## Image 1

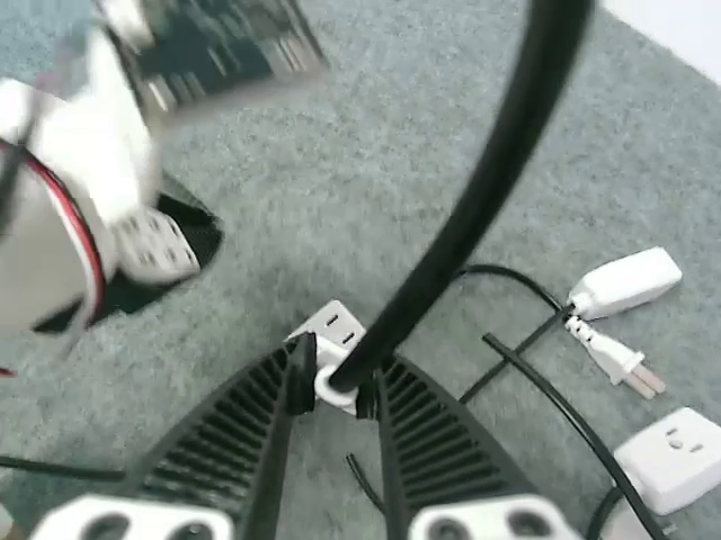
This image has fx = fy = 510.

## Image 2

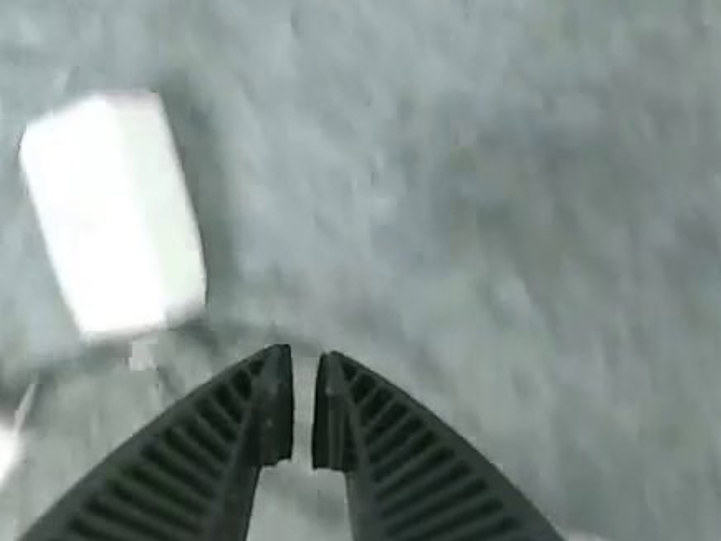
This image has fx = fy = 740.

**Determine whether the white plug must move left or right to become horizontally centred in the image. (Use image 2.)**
Right.

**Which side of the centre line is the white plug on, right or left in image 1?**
Right.

